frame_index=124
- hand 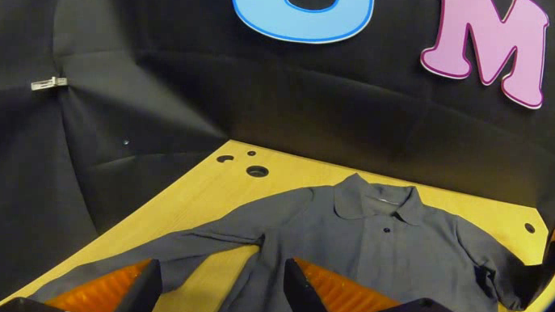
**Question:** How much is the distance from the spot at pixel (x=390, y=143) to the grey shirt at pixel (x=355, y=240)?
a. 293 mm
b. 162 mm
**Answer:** a

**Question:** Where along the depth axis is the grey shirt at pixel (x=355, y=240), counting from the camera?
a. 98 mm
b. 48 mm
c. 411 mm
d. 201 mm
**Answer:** c

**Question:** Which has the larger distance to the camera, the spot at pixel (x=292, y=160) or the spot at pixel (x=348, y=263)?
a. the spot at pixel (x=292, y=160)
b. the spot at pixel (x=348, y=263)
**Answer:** a

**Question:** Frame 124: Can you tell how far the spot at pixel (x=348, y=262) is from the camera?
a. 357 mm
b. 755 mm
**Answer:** a

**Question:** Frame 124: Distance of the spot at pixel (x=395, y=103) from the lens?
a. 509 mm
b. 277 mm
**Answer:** a

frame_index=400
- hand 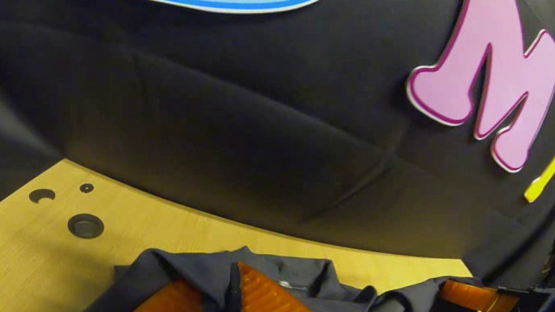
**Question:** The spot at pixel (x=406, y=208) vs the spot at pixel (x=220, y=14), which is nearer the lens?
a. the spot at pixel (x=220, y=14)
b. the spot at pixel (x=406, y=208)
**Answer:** a

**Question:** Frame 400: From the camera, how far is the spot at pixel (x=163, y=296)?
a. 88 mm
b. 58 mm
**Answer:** a

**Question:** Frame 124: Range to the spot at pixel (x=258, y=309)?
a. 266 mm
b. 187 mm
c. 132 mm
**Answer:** a

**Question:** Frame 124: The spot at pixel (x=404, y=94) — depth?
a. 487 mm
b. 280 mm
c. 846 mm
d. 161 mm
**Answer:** a

